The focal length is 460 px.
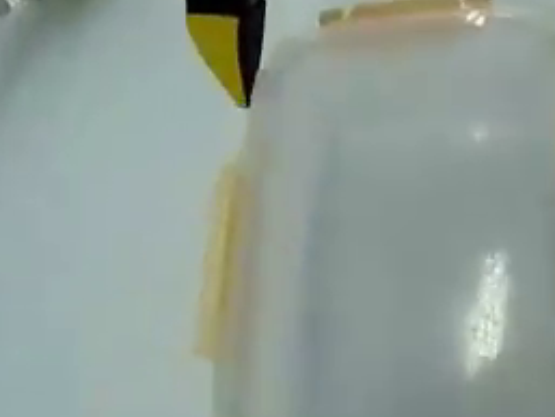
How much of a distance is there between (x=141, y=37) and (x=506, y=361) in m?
0.357

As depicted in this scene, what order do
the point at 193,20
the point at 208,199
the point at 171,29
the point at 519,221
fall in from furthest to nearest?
the point at 171,29 → the point at 208,199 → the point at 519,221 → the point at 193,20

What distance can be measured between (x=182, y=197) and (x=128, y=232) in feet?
0.139

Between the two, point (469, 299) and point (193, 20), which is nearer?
point (193, 20)

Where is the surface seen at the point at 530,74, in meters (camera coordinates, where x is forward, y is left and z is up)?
(0.190, -0.117, 0.068)

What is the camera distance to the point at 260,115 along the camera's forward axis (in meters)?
0.252

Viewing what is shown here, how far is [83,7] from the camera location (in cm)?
47.6

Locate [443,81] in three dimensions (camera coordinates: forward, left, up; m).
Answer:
(0.209, -0.078, 0.065)

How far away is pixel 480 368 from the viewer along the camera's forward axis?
0.516 ft

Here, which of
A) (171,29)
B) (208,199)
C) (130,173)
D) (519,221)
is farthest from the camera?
(171,29)

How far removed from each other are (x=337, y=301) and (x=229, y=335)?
5.4 cm

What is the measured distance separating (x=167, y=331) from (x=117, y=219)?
8.6 centimetres

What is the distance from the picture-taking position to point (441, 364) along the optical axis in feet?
0.542

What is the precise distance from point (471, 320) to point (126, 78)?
0.303 metres

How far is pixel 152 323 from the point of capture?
0.229 m

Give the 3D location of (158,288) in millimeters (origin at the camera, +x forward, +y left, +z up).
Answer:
(235, 64, -40)

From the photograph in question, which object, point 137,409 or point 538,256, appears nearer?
point 538,256

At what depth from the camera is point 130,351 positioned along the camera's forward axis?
22.9 cm

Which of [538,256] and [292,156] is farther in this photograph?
[292,156]

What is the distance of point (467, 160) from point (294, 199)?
82 mm

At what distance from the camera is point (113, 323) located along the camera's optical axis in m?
0.243

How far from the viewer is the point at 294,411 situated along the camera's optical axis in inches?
7.08

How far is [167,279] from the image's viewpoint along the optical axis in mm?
235
